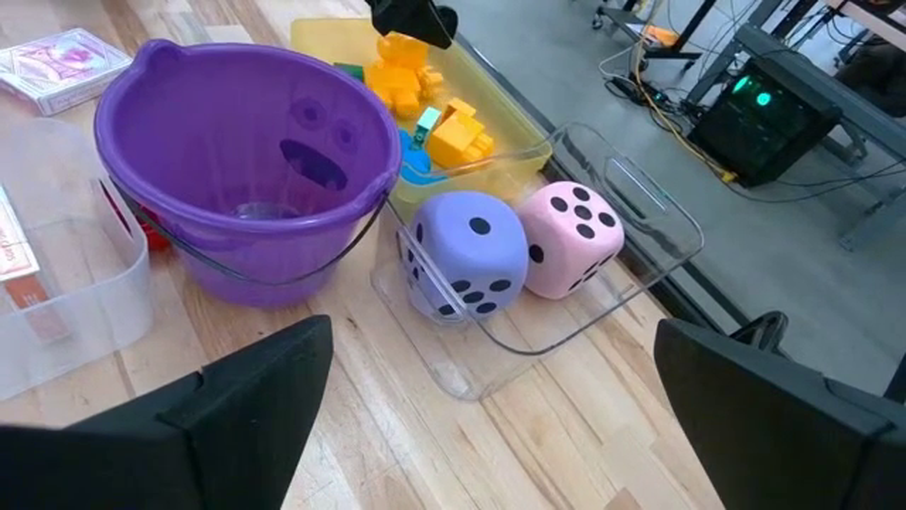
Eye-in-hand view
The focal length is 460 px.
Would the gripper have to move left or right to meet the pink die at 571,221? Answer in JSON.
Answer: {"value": "right"}
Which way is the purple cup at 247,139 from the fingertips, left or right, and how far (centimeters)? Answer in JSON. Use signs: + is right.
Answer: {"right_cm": -16.9}
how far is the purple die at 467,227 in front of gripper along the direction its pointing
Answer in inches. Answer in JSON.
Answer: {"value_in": 9.2}
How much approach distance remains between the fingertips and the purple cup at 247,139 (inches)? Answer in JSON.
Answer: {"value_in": 10.4}
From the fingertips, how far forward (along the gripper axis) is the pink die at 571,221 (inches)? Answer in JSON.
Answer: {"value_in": 11.0}
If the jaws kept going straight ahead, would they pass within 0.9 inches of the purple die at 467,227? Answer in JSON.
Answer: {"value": false}
